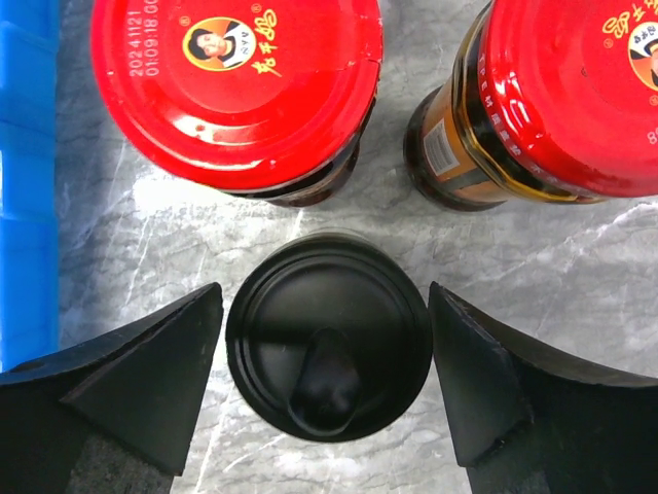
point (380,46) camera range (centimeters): 8.9
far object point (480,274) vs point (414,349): point (480,274)
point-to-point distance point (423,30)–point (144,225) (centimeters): 18.9
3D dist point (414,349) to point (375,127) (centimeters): 14.2
